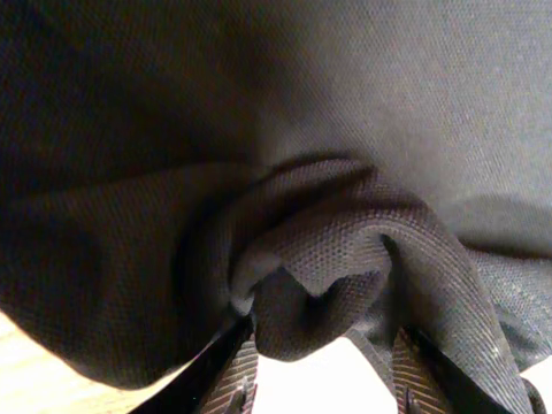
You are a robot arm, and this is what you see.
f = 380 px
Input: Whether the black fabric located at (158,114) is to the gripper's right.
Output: No.
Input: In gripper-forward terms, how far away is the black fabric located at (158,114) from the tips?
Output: Around 0.012 meters.
